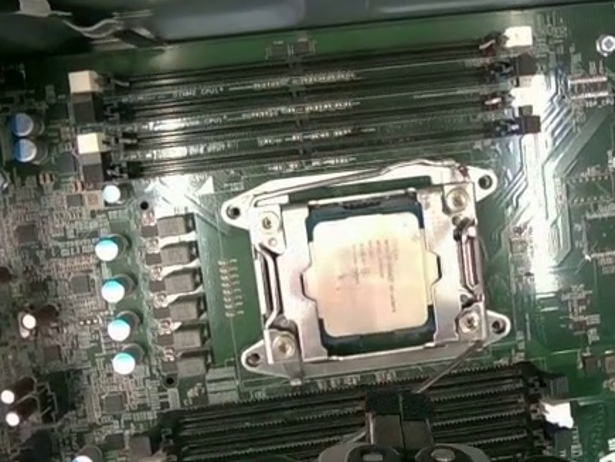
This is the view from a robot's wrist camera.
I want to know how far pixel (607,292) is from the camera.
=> 21.1 cm or so.
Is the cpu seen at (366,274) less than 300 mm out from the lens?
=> Yes
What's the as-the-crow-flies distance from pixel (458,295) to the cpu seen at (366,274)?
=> Just about 3.6 cm.
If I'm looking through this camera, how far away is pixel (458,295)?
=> Approximately 20.5 cm.
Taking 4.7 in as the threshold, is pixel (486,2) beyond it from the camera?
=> Yes
